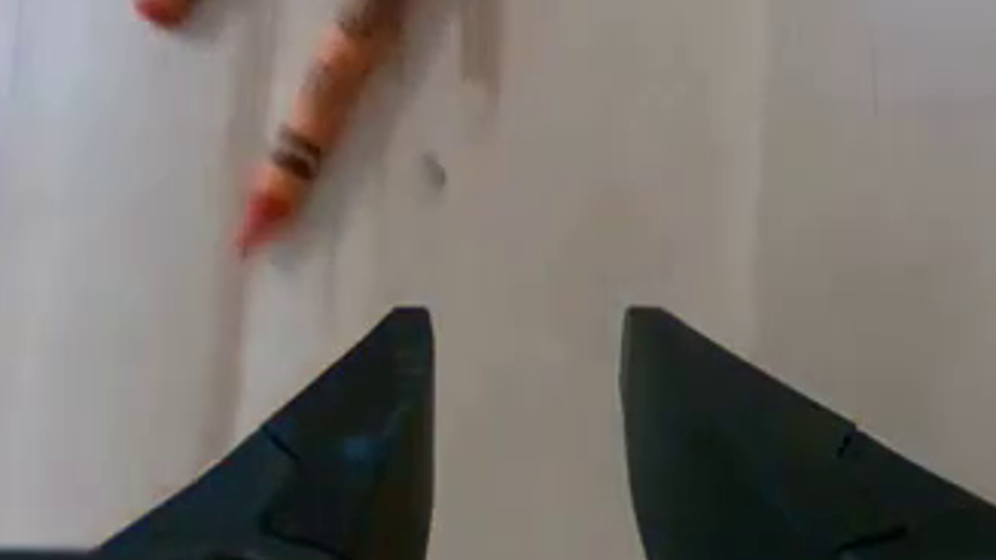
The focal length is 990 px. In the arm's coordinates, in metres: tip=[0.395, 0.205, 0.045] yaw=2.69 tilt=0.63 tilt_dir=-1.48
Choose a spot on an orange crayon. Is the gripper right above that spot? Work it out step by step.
Orange crayon: at (363, 31)
Going straight down, the gripper lands at: (626, 360)
Error right in the image ≈ -0.043 m
Error up in the image ≈ 0.058 m
Image right, in the arm's axes = (cos(yaw), sin(yaw)) = (cos(2.69), sin(2.69)) = (-0.900, 0.436)
Image up, in the arm's axes = (-sin(yaw), cos(yaw)) = (-0.436, -0.900)
Move = error right × image right + error up × image up = -0.043 × (-0.900, 0.436) + 0.058 × (-0.436, -0.900) = (0.013, -0.071) m
Target = tip + move = (0.395, 0.205) + (0.013, -0.071) = (0.408, 0.134) m
Length of the move = √(0.013² + (-0.071)²) = 0.072 m
Lined up (within 0.02 m)? 0.072 ≥ 0.02, so no
